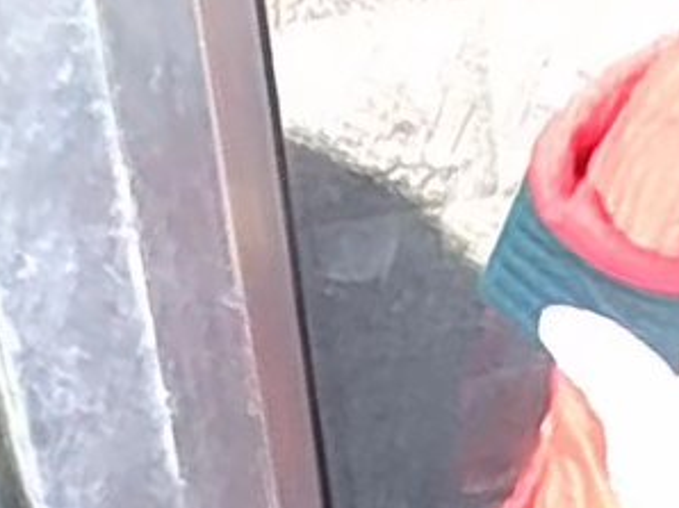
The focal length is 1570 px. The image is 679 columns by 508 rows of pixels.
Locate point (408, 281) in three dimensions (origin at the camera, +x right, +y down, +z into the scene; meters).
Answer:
(0.022, 0.008, 0.489)

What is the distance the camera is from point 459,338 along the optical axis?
506mm

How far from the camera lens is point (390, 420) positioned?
50.7cm

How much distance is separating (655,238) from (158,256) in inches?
5.30

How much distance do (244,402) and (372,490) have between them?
8.3 cm

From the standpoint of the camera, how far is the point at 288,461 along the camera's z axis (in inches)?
19.25

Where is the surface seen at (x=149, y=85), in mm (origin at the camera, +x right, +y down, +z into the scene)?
(-48, -43, 409)

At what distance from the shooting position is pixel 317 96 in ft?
4.620

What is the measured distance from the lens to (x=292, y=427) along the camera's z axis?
0.485 meters

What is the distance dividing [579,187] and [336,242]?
7.9cm

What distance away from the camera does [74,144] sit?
41.8 cm

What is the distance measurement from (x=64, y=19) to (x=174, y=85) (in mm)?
31

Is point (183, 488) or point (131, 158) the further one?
point (183, 488)

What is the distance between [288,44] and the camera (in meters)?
1.387

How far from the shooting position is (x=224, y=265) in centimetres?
43.4

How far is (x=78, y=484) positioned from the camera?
0.460 metres

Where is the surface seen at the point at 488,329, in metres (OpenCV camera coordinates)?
(0.049, 0.024, 0.509)

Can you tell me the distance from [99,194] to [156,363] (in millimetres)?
53
